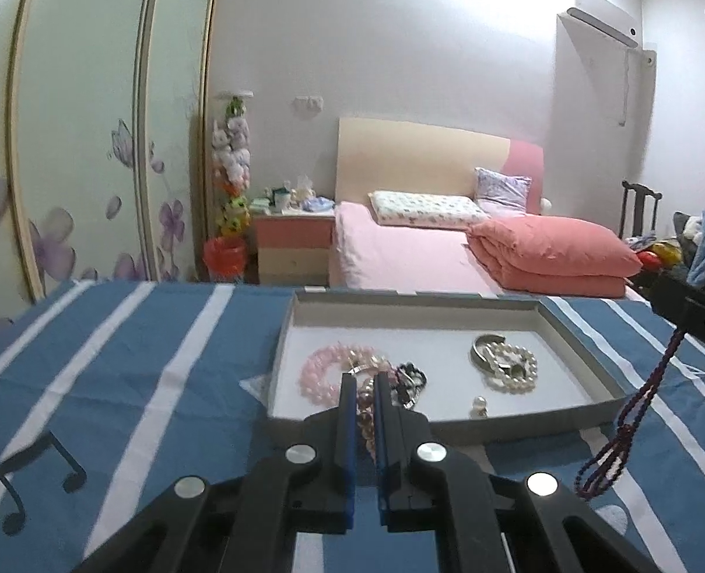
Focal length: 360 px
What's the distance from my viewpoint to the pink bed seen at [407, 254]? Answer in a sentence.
The pink bed seen at [407, 254] sits about 153.7 cm away.
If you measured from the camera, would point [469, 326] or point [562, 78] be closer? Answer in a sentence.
The nearer one is point [469, 326].
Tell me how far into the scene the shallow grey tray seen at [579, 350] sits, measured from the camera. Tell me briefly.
Around 34.1 cm.
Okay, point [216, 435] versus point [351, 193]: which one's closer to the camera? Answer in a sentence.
Point [216, 435] is closer.
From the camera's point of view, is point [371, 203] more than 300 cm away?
no
